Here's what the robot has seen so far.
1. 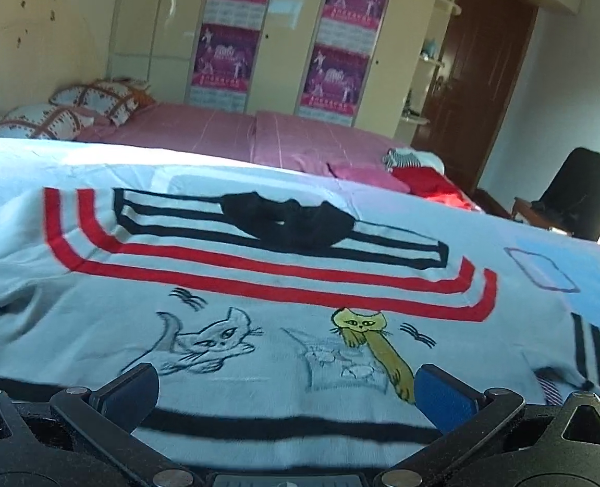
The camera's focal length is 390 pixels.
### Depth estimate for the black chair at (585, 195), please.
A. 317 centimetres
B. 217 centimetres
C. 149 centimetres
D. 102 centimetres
B.

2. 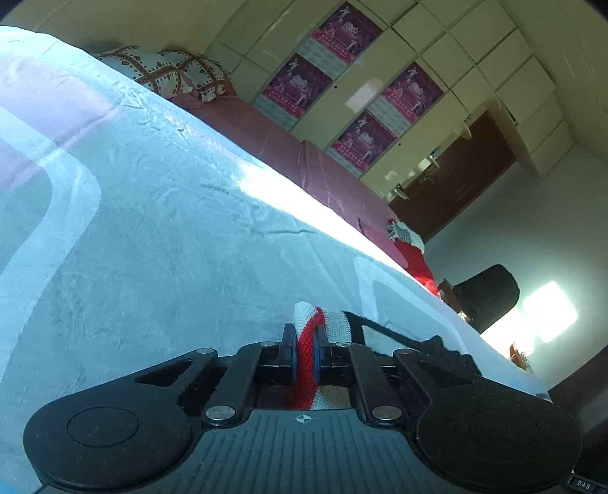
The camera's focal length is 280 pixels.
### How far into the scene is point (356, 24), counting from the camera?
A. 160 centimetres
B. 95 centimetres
A.

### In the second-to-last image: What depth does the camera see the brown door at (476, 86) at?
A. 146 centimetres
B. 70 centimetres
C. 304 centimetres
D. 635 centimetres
C.

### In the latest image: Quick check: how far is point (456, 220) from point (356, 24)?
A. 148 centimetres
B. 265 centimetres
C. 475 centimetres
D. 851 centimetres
B.

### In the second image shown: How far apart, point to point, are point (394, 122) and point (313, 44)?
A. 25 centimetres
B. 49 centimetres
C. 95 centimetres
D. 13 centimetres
C.

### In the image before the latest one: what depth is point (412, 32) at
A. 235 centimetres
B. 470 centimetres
A.

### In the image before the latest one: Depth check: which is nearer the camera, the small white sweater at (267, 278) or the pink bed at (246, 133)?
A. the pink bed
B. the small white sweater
B.

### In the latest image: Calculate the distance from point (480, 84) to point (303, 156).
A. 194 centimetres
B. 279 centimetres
A.

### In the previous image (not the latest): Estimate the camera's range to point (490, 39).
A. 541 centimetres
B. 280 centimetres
B.

